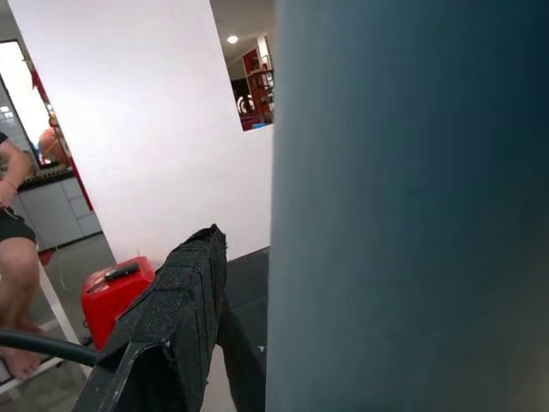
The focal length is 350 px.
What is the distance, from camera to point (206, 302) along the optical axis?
0.082 m

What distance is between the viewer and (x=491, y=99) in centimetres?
3.9

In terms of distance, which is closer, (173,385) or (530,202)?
(530,202)

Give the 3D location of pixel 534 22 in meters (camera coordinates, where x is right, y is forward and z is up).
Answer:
(0.040, 0.053, 0.028)

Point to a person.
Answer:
[16,257]

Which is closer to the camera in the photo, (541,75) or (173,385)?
(541,75)

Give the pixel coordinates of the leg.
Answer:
[412,206]

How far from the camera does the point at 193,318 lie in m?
0.073

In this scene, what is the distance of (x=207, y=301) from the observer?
0.083 metres

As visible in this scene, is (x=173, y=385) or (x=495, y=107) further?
(x=173, y=385)

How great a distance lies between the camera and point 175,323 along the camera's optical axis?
0.214 feet

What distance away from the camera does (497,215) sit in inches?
1.62

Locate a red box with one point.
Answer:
[111, 292]

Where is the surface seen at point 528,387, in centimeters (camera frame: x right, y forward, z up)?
(3.6, 4.9, -2.6)

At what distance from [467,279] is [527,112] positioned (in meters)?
0.021

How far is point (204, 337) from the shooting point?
7.9 centimetres

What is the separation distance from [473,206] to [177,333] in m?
0.054

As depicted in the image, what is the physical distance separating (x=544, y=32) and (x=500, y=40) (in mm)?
19

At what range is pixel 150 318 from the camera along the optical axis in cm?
6.7
